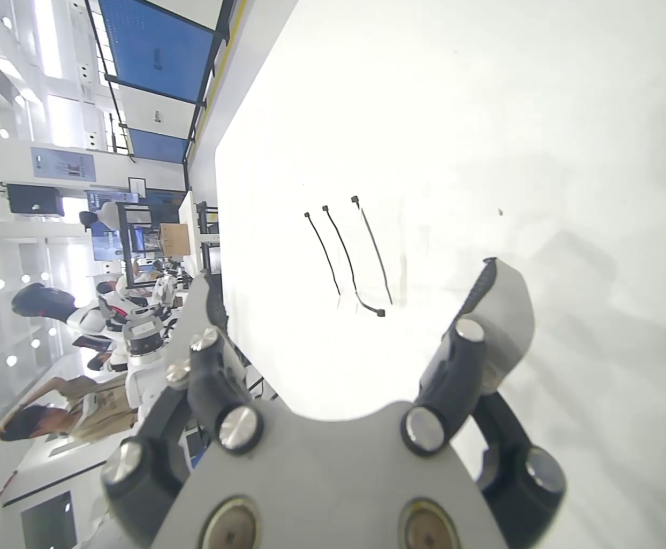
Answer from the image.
How much more distant from the viewpoint is the surface at (x=239, y=25) than the surface at (x=475, y=169)? Round it.
Answer: 186 cm
Report the depth value at the surface at (x=411, y=179). Round it.
Answer: 19 cm
how far away is the surface at (x=89, y=117) from the camera in this shot
Round it.
Answer: 375 cm
What's the range from the camera to the surface at (x=440, y=93)? Round it.
Answer: 16 cm
The surface at (x=604, y=438) — depth? Round it.
Answer: 12 cm
distance from camera to the surface at (x=448, y=114)? Round it.
Answer: 16 cm
